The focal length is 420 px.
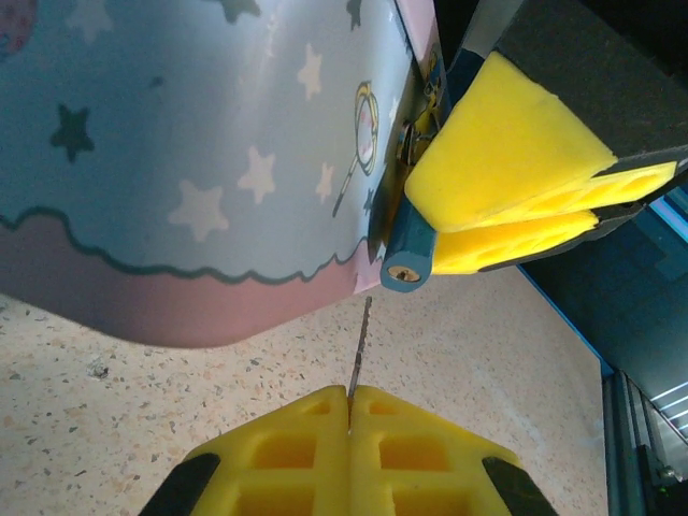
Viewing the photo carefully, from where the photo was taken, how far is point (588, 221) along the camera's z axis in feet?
0.404

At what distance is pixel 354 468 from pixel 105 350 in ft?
0.476

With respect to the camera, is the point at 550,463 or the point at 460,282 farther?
the point at 460,282

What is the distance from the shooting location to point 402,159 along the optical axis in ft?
0.330

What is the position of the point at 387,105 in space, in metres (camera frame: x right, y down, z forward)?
(0.008, -0.030, 0.081)

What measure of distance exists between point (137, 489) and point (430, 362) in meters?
0.226

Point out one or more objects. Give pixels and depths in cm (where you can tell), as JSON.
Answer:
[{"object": "star-printed tin", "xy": [194, 129], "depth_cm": 4.1}, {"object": "small blue-grey padlock", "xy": [411, 251], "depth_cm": 9.4}, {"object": "key", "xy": [359, 350]}]

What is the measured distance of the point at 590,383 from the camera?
537mm

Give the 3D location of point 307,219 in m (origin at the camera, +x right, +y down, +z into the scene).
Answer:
(-0.005, -0.006, 0.063)

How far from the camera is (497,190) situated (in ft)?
0.294

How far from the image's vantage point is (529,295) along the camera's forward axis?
62.7 cm

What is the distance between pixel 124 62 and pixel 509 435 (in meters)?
0.362

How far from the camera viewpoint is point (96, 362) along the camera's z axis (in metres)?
0.163

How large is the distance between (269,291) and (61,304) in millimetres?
24

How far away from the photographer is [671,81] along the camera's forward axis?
0.307ft

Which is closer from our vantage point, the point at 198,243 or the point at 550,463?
the point at 198,243

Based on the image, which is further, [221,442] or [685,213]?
[685,213]

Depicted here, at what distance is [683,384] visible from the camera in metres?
0.642
